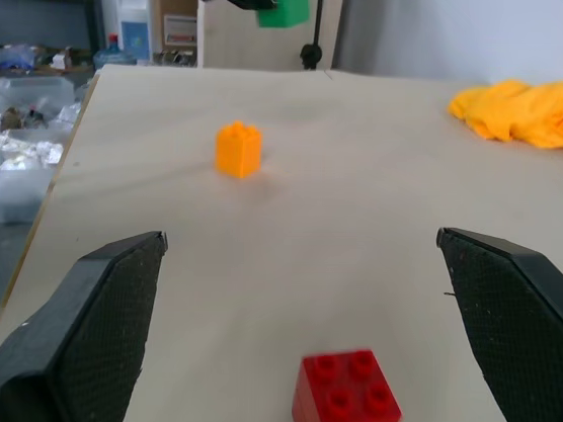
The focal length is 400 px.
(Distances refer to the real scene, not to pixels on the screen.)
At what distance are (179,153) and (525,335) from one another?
1.225ft

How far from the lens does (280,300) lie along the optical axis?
239 mm

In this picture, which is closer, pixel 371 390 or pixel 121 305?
pixel 121 305

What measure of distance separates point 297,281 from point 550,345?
0.639 ft

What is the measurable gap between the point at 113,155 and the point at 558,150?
1.892ft

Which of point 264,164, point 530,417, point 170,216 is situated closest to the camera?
point 530,417

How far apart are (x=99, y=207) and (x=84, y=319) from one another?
0.882 ft

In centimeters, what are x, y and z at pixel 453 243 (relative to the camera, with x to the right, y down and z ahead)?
(4.2, 0.8, 9.6)

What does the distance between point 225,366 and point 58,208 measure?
19.1 centimetres

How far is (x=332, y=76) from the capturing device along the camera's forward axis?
30.36 inches

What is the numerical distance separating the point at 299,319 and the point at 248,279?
4.3cm

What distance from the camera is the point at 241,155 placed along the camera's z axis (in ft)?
1.18

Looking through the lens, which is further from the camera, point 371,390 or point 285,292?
point 285,292

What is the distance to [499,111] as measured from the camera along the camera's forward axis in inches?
21.49

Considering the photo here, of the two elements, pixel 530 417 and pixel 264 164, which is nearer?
pixel 530 417

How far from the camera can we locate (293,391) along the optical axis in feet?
0.62

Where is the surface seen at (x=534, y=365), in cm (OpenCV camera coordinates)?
(4.3, 2.7, 6.7)

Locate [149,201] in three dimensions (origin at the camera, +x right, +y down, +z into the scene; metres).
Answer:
(-0.106, -0.007, 0.321)

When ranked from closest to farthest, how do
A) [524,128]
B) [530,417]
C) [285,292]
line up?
[530,417]
[285,292]
[524,128]

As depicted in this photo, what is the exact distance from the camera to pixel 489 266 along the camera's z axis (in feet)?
0.26

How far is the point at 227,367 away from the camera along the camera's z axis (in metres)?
0.20

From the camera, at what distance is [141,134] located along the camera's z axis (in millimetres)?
435

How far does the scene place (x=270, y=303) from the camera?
0.776 ft
